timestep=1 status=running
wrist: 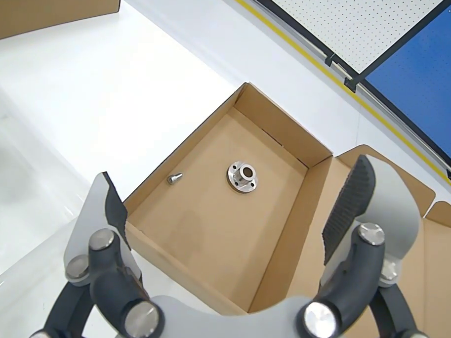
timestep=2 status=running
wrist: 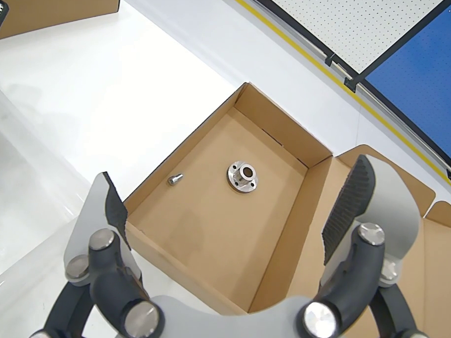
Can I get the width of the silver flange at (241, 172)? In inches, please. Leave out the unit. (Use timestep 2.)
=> 1.9
